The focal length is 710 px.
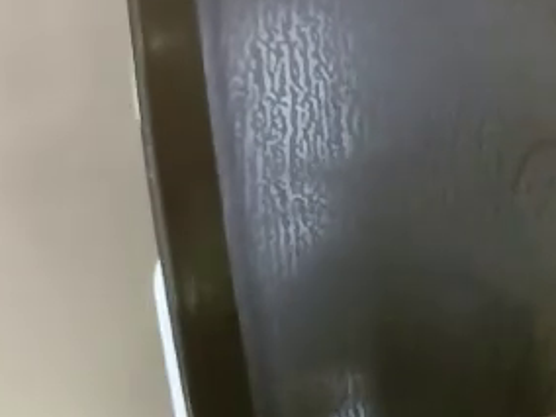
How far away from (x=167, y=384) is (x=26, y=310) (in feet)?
0.362

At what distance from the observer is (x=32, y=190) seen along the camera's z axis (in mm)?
460

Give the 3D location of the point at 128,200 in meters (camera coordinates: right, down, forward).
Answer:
(-0.097, -0.007, 0.456)

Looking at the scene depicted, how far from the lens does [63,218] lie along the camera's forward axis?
0.459 m

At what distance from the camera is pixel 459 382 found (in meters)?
0.250

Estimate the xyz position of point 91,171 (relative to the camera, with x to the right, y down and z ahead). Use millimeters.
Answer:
(-122, -26, 457)

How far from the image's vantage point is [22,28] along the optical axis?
1.495 ft

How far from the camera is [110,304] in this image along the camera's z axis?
0.459 m

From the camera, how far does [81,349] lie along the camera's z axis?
1.516 feet

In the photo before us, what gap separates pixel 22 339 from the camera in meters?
0.464

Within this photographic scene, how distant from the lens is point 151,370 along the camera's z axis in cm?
46.0

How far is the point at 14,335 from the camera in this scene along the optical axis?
464 mm

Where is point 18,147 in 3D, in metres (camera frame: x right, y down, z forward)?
(-0.175, -0.045, 0.459)
